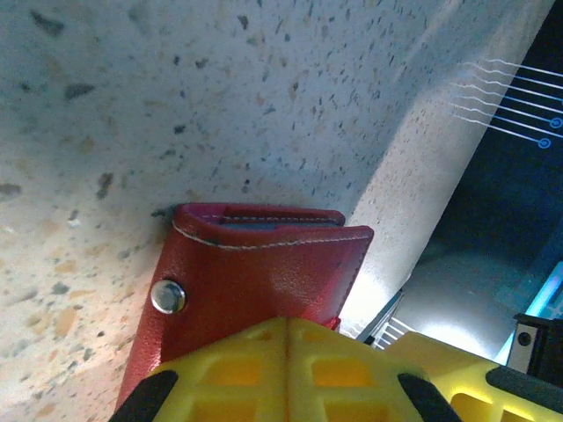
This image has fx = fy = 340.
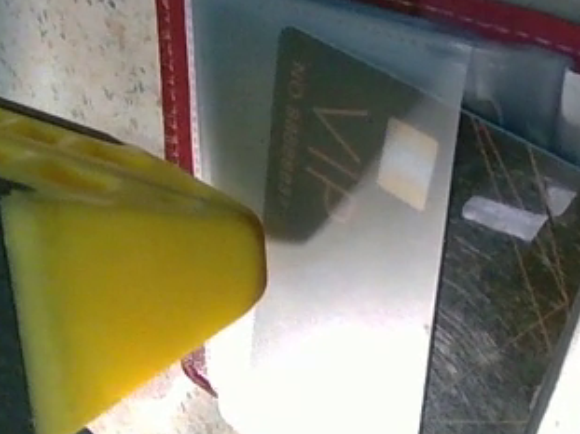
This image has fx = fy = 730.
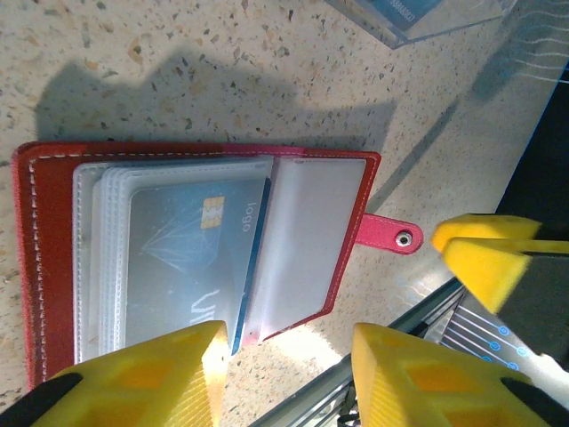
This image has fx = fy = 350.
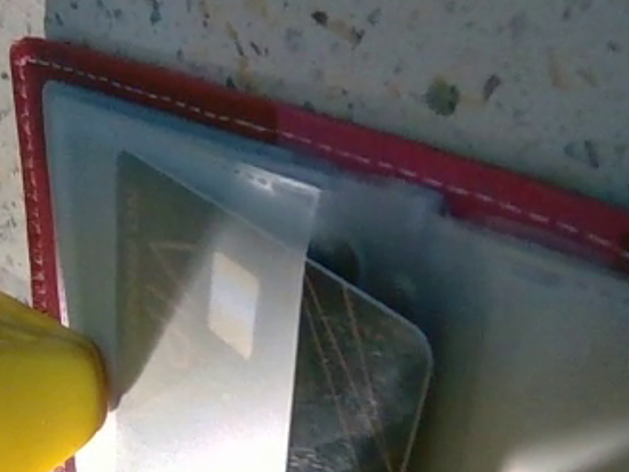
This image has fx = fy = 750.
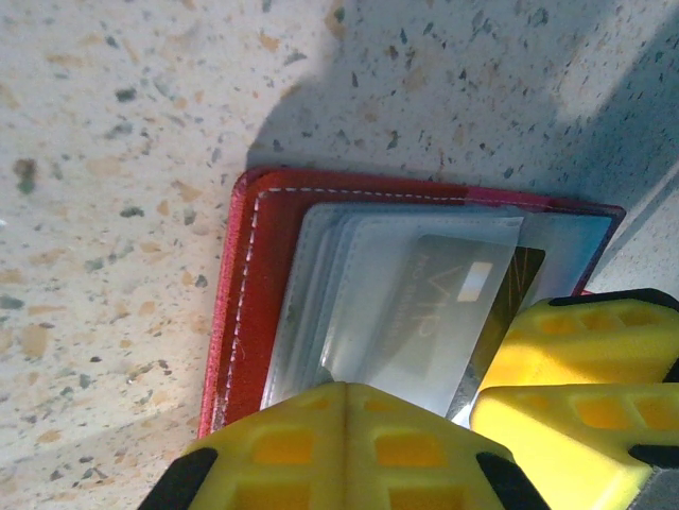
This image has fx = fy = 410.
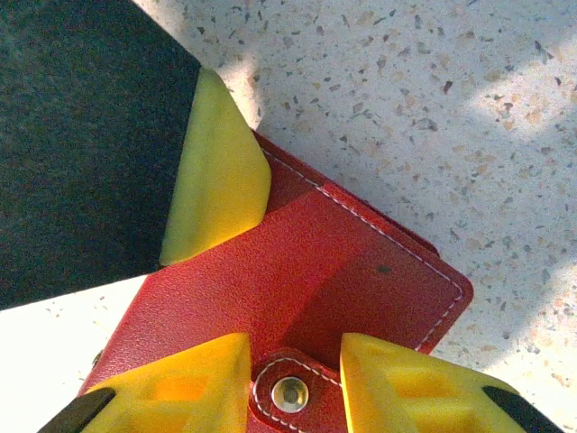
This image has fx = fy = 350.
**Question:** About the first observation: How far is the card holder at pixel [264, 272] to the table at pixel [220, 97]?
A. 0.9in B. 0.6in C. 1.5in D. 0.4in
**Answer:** C. 1.5in

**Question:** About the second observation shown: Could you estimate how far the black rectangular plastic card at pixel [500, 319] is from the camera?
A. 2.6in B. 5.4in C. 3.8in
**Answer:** C. 3.8in

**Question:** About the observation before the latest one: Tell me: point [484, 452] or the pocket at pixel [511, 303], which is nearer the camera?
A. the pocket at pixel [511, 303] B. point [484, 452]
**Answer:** B. point [484, 452]

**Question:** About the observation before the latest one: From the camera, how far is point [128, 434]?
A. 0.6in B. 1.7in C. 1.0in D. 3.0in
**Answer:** D. 3.0in

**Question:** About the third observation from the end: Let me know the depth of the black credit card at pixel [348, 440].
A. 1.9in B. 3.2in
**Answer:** B. 3.2in

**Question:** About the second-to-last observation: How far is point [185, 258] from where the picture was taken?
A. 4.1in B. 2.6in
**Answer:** B. 2.6in

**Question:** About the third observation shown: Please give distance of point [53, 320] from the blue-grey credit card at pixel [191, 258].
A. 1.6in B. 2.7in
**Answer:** A. 1.6in

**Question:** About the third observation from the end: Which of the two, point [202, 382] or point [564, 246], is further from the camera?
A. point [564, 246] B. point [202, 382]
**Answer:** B. point [202, 382]

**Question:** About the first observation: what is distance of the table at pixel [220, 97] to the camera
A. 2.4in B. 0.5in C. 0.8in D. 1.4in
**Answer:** A. 2.4in

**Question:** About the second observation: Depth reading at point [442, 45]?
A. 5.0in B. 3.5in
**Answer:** B. 3.5in

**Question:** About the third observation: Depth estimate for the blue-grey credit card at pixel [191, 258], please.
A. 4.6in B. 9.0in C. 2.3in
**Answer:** A. 4.6in

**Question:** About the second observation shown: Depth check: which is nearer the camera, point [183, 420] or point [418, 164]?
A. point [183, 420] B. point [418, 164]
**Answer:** B. point [418, 164]

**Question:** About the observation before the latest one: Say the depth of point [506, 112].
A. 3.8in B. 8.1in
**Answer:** A. 3.8in

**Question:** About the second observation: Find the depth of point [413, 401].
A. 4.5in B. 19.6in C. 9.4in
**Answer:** A. 4.5in

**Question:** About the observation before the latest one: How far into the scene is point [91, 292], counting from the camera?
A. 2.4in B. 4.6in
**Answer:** A. 2.4in

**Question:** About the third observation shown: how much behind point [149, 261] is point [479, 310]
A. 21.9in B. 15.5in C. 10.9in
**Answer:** A. 21.9in

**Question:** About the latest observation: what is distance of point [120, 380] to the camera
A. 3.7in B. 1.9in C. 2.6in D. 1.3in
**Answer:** C. 2.6in

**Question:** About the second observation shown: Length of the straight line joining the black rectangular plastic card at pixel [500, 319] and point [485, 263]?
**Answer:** 0.3in

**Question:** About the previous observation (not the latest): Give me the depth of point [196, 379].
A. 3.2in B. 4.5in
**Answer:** A. 3.2in

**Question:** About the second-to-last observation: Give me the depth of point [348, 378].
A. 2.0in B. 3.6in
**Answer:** B. 3.6in

